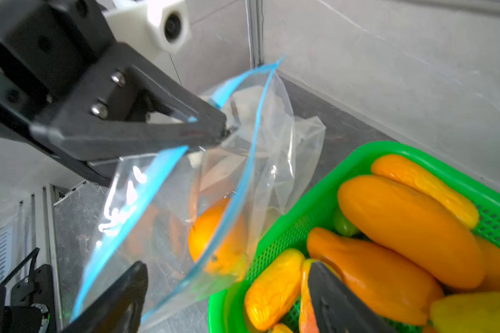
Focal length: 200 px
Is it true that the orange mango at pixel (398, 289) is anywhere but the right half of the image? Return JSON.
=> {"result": "no"}
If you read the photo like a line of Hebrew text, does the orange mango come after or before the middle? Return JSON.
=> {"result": "before"}
